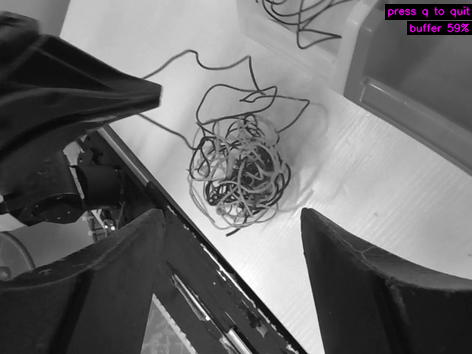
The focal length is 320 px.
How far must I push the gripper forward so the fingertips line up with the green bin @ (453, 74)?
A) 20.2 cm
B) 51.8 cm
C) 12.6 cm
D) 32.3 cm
C
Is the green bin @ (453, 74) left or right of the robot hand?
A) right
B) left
A
